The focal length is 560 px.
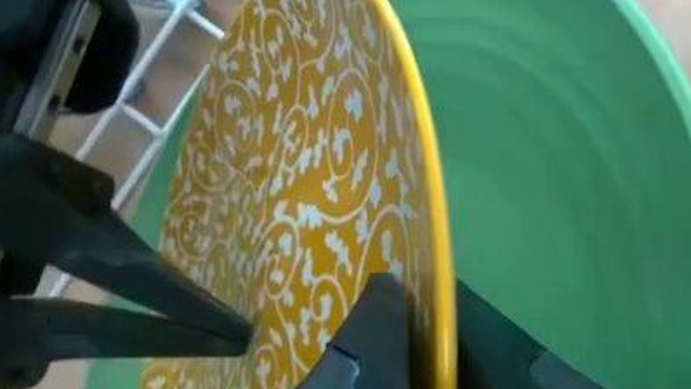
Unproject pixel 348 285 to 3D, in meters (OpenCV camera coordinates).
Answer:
(0.001, 0.021, 0.130)

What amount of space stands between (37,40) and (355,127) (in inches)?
3.97

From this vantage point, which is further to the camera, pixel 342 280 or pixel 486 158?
pixel 486 158

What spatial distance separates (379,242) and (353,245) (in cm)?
1.3

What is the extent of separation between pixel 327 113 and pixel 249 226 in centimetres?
5.1

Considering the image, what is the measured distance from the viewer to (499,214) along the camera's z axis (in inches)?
6.24

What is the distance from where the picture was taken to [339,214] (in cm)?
13.9

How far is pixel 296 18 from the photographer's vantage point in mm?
153

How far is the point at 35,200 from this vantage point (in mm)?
154

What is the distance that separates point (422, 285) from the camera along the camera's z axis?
86mm

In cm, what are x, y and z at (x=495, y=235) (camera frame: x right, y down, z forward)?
(4.3, 1.2, 15.8)

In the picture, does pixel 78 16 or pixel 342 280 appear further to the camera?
pixel 78 16

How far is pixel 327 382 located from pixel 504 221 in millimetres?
104

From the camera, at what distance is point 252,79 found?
0.179 m

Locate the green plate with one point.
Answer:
[582, 158]

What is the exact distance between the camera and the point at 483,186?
164 millimetres

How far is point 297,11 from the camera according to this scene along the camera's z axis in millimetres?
152
